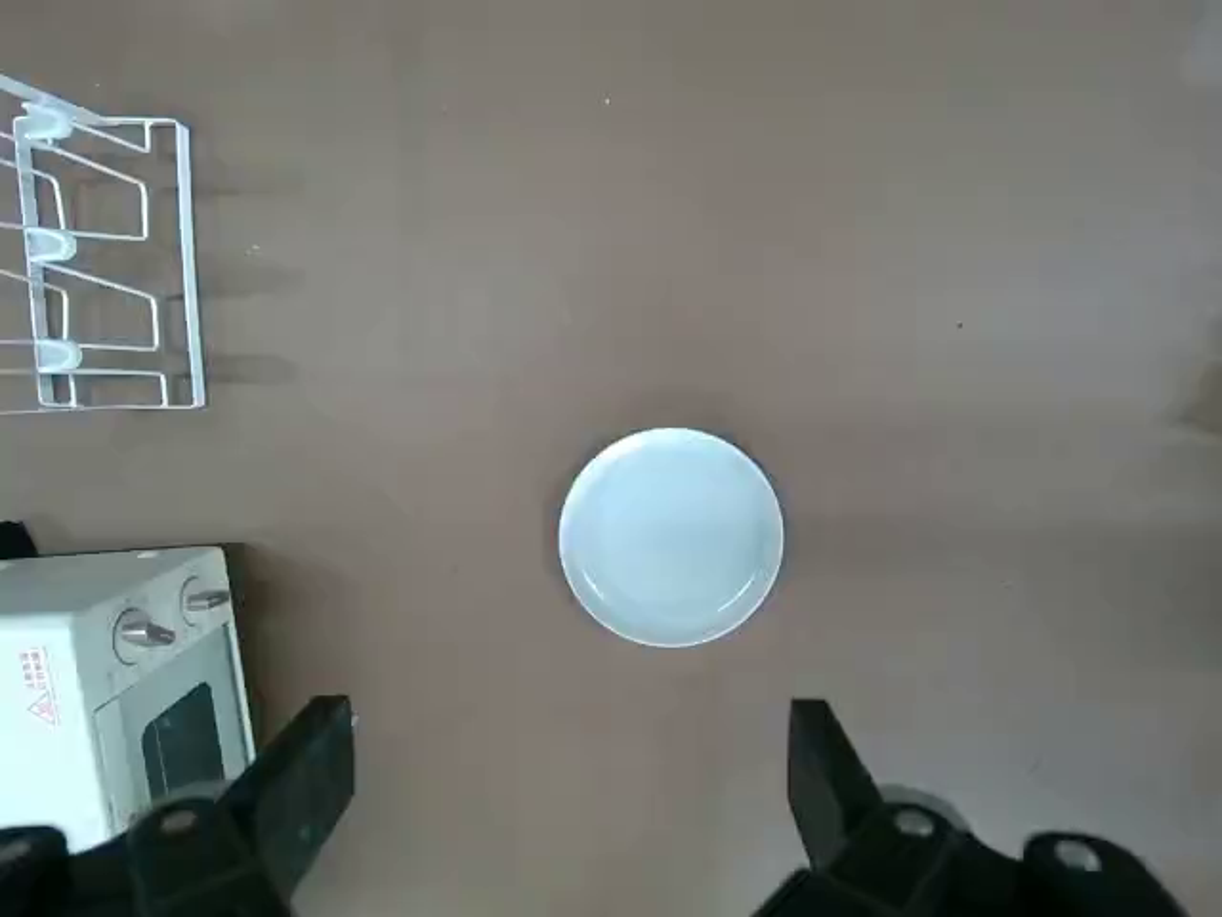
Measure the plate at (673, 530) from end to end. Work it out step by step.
Actual size ≈ 18.3 cm
Opposite edges: (560, 537), (781, 537)
Size in pixels = 781 − 560 = 221 px
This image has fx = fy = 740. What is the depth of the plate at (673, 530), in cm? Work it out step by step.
Distance = focal length × actual size ÷ size in pixels = 740 × 18.3 ÷ 221 = 61.3 cm
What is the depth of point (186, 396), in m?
0.619
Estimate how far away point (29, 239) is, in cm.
48.6
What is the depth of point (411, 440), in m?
0.622
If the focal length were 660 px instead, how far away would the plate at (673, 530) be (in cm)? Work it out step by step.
Distance = focal length × actual size ÷ size in pixels = 660 × 18.3 ÷ 221 = 54.7 cm
